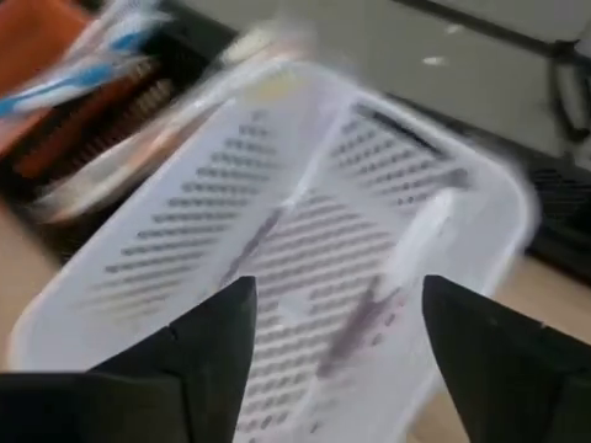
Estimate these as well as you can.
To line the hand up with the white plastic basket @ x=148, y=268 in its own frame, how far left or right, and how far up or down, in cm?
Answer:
9.2 cm to the left / 4.2 cm down
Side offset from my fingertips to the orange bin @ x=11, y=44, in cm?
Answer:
23.5 cm to the left
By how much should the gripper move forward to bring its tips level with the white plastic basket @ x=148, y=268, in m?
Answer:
0.094 m
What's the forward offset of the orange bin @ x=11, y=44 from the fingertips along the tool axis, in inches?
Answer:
9.4 in
